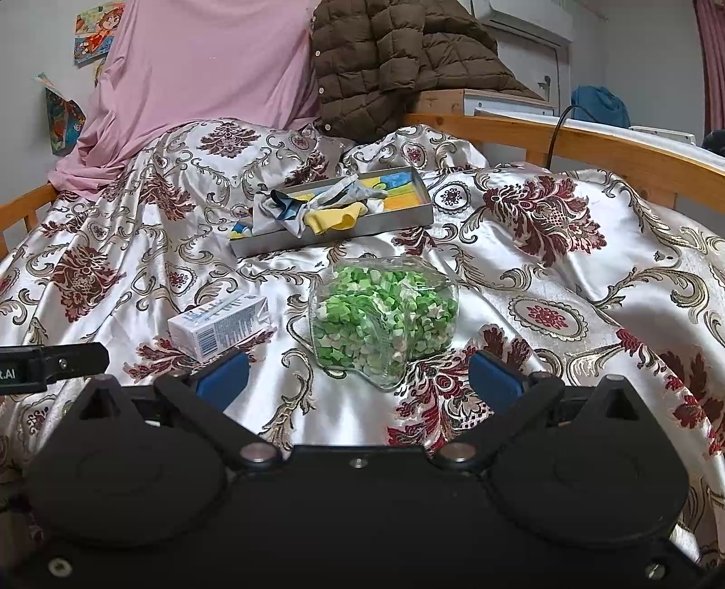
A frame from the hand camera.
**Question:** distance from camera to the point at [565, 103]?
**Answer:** 2059 millimetres

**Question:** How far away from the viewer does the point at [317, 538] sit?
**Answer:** 41 millimetres

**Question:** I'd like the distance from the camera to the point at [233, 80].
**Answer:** 1129 millimetres

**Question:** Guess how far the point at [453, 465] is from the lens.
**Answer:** 57 millimetres

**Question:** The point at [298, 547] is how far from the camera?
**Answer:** 39 millimetres

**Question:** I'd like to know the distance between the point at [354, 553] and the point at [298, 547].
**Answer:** 8 millimetres

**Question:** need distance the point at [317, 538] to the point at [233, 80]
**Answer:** 1556 millimetres

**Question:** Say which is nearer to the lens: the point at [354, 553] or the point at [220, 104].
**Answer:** The point at [354, 553]

